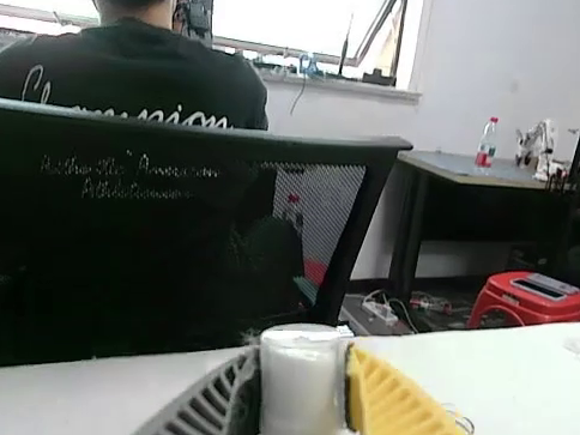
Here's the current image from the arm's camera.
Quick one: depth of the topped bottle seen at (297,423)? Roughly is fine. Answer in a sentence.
The camera is separated from the topped bottle seen at (297,423) by 122 millimetres.
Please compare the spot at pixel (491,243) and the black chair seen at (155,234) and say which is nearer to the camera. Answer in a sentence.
The spot at pixel (491,243) and the black chair seen at (155,234) differ in depth, and the closer of them is the black chair seen at (155,234).
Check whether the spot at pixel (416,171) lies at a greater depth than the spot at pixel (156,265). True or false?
true
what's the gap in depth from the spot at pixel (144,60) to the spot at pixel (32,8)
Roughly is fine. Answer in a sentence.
Compared with the spot at pixel (144,60), the spot at pixel (32,8) is farther from the lens by 1056 millimetres.
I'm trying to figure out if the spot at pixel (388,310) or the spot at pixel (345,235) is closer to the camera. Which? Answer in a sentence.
Looking at the spot at pixel (388,310) and the spot at pixel (345,235), the camera sits closer to the spot at pixel (345,235).
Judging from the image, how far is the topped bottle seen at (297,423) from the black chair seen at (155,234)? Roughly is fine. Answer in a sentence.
The distance of the topped bottle seen at (297,423) from the black chair seen at (155,234) is about 500 millimetres.
